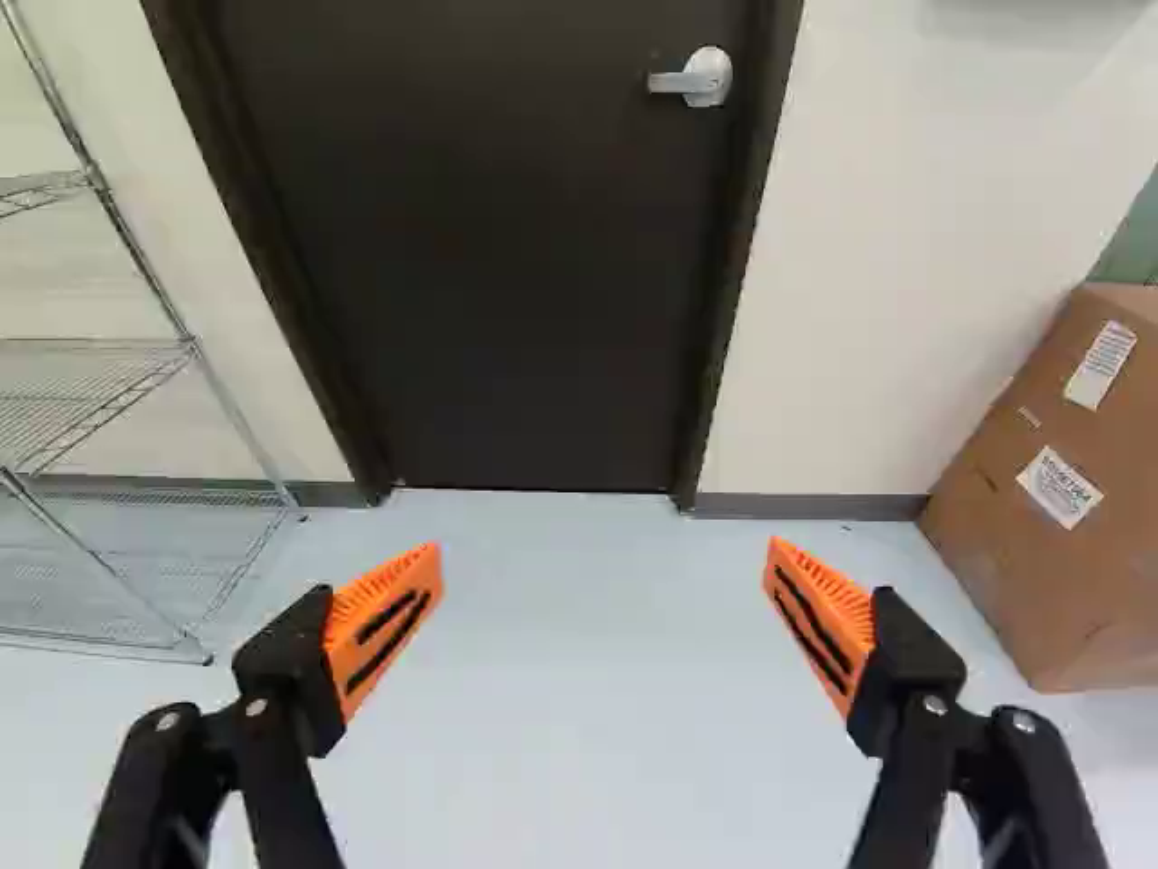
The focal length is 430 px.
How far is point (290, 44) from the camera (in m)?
0.734
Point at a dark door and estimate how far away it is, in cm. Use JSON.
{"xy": [487, 254], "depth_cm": 98.1}
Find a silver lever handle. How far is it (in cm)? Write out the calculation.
Pixel: (695, 78)
Edges: (648, 76), (731, 76)
Size in the image = 731 - 648 = 83 px
Physical size ≈ 13.9 cm
Depth = focal length · physical size / size in the image = 430 · 13.9 / 83 = 72.0 cm
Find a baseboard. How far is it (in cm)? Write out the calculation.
Pixel: (816, 509)
Edges: (693, 505), (923, 508)
Size in the image = √((923 - 693)² + (508 - 505)²) = 230 px
Physical size ≈ 69.4 cm
Depth = focal length · physical size / size in the image = 430 · 69.4 / 230 = 129.7 cm
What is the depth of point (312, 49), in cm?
74.0
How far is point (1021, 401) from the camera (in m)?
1.006
